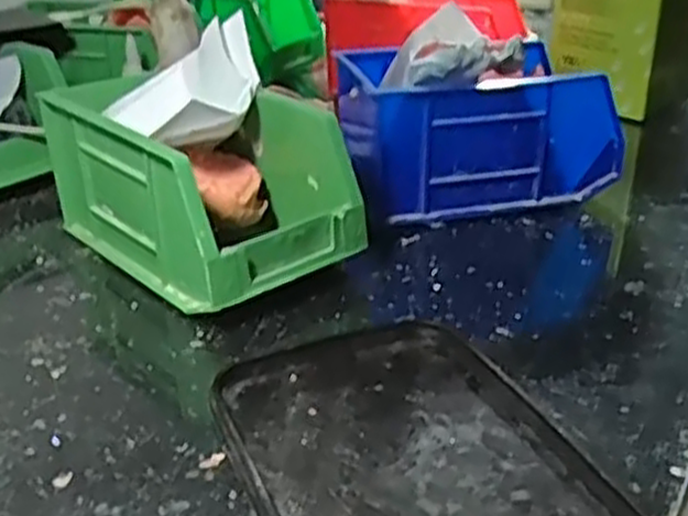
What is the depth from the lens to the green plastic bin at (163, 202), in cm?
47.4
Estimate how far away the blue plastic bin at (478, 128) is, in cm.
56.1
